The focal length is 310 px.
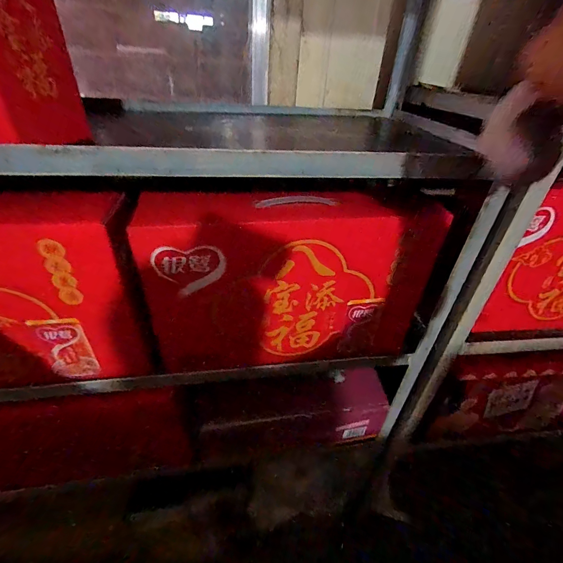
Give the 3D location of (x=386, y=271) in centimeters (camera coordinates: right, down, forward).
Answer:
(14.8, -1.4, 43.2)

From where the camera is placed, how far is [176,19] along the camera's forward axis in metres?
0.548

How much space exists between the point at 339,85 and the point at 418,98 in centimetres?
17.6

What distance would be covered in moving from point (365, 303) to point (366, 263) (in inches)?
2.82

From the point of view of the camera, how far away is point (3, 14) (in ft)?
0.889

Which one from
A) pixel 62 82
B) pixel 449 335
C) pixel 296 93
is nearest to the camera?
pixel 62 82

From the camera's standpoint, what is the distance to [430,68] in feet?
2.100

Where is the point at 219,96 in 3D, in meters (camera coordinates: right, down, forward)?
(-0.125, -0.373, 0.623)

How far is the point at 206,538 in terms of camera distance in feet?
2.251

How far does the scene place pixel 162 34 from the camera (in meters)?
0.550

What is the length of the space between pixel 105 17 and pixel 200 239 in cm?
45.5

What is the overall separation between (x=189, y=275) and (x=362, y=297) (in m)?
0.248

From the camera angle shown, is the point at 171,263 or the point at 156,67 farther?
the point at 156,67

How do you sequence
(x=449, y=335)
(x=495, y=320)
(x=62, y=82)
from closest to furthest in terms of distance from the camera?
(x=62, y=82), (x=449, y=335), (x=495, y=320)

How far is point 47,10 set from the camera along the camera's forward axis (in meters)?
0.305

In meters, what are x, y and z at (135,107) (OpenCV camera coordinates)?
(-0.276, -0.329, 0.582)

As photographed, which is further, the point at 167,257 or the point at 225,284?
the point at 225,284

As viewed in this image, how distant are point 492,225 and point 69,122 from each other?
530 millimetres

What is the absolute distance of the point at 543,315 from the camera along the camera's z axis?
1.839 feet

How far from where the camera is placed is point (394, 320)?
49.9cm

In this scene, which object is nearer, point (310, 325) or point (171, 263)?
point (171, 263)

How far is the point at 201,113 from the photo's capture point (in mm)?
626

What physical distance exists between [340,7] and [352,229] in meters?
0.472
